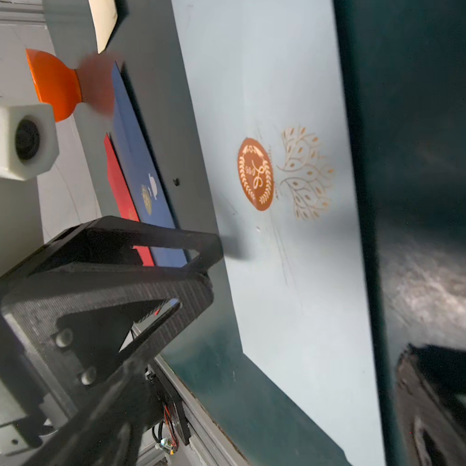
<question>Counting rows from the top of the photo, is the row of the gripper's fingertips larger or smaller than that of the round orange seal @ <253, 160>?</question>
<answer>larger</answer>
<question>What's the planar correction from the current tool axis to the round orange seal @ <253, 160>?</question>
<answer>0.006m to the left / 0.043m up</answer>
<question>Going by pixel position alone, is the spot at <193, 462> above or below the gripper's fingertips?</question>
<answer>below</answer>
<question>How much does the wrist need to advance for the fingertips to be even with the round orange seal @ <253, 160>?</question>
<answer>0.068m</answer>
